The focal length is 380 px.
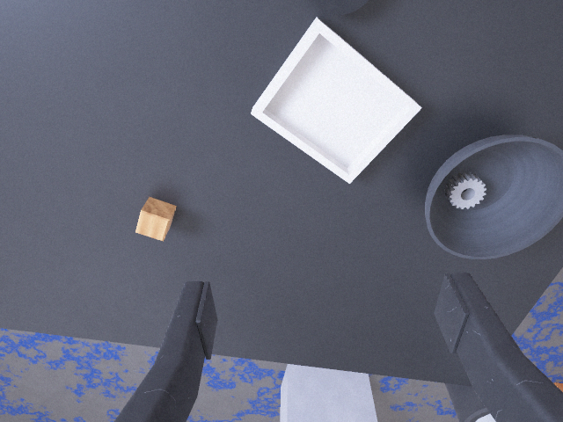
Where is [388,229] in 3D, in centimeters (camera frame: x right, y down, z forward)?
(10.1, 1.8, 35.9)

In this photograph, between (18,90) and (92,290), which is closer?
(18,90)

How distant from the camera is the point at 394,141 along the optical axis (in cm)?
31.2

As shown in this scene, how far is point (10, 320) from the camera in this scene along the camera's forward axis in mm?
435

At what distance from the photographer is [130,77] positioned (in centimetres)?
28.8

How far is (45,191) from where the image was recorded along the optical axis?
342mm

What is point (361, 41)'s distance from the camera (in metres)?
0.272

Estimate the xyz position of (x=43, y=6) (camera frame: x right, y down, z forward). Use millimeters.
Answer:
(-165, -142, 263)

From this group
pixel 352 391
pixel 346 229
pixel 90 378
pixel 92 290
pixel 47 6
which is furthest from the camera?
pixel 90 378

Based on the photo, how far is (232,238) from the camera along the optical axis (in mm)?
367

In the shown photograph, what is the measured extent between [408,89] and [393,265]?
0.175 metres

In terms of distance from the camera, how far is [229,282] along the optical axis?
0.398 meters

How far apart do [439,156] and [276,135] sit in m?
0.138

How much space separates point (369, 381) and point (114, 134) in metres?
1.878

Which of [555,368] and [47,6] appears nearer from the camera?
[47,6]

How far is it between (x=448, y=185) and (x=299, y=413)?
60.98 inches

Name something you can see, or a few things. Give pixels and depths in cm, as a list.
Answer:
- tray (333, 103): 29.3 cm
- bowl (508, 200): 33.1 cm
- block (156, 219): 32.6 cm
- gear (467, 195): 32.5 cm

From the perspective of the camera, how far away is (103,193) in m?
0.343
